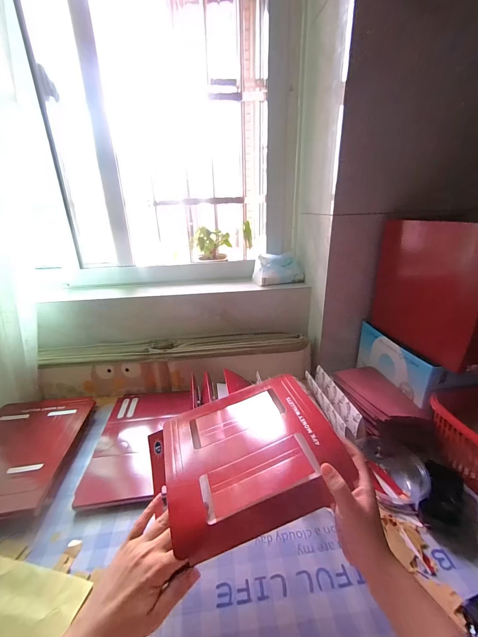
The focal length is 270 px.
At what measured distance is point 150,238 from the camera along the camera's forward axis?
1.074 metres

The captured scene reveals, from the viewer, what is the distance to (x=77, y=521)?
16.32 inches

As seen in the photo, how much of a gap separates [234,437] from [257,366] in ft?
0.925

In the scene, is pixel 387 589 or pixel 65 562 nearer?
pixel 387 589

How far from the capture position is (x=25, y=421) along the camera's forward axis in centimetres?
61.4

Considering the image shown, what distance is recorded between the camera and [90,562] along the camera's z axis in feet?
1.206

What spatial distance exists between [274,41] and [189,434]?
2.847 ft

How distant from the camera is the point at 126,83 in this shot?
0.886 metres

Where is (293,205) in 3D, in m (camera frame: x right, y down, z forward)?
(0.159, -0.330, 0.800)

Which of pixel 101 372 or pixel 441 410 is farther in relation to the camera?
pixel 101 372

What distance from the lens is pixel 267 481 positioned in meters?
0.337

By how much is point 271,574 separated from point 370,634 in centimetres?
11.5

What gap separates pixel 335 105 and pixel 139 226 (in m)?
0.764

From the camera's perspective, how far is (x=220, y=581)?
0.346m

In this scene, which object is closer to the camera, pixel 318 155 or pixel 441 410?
pixel 441 410

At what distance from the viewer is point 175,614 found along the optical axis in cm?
31.8

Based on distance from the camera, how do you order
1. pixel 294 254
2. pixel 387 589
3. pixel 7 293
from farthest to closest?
1. pixel 294 254
2. pixel 7 293
3. pixel 387 589

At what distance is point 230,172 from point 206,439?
3.179ft

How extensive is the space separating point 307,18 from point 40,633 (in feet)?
3.774

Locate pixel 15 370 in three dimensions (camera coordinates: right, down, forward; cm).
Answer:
(-50.9, 11.9, 62.3)

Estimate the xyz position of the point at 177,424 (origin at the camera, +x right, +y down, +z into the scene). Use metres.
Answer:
(-0.098, 0.167, 0.433)

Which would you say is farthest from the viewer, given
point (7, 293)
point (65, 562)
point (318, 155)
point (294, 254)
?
point (294, 254)

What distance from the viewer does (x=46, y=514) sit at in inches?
16.64
